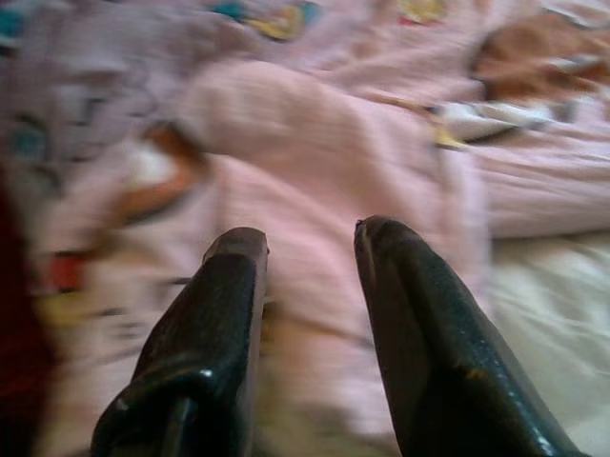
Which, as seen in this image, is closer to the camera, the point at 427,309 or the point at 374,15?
the point at 427,309

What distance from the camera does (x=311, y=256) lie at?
21.2cm

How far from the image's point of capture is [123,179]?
0.25 metres

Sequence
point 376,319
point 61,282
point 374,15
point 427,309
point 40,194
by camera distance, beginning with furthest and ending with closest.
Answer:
point 374,15
point 40,194
point 61,282
point 376,319
point 427,309

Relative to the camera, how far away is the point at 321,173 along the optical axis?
0.788 feet

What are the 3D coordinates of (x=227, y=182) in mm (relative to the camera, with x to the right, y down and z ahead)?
(-46, -27, 241)

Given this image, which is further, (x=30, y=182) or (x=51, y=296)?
(x=30, y=182)

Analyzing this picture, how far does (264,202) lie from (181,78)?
7.89 inches

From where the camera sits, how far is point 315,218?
0.23 m

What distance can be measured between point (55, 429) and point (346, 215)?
20.0 centimetres

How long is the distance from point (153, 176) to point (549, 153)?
0.955ft

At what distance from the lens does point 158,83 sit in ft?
1.16

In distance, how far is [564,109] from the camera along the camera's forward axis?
33.8cm

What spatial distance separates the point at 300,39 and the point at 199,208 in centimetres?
25.9

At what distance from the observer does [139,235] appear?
22.7cm

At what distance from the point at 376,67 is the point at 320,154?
21.2 centimetres

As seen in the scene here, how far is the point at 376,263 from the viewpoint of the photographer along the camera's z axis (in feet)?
0.27

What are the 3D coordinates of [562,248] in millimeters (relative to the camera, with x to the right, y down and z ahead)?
(198, 18, 284)

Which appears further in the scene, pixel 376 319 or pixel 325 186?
pixel 325 186

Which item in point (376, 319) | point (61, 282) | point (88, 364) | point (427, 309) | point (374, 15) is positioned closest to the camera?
point (427, 309)

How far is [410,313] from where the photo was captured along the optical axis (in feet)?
0.21

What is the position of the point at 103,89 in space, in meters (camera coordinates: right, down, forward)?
(-0.177, -0.123, 0.344)

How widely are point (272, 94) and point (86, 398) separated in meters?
0.21
